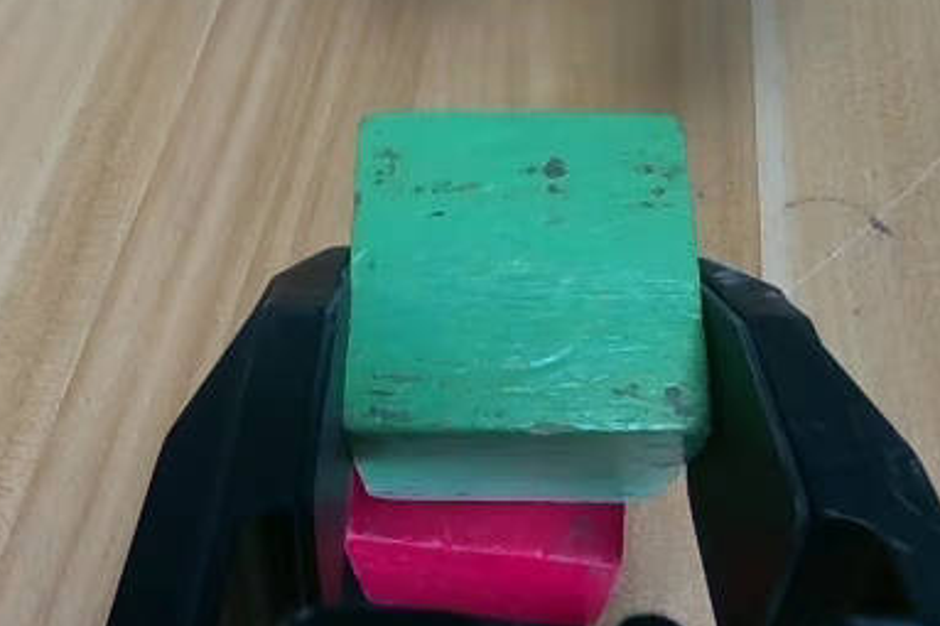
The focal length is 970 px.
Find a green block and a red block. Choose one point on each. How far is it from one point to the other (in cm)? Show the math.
Green block: pixel (526, 327), depth ≈ 10.5 cm
Red block: pixel (519, 560), depth ≈ 13.5 cm
Offset in the image plane ≈ 3.5 cm
Depth offset = 13.5 − 10.5 = 3.0 cm
Total distance = √(offset in the image plane² + depth offset²) = √(3.5² + 3.0²) = 4.6 cm
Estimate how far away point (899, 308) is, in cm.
19.4
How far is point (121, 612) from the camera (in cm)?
6.9
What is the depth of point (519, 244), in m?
0.110
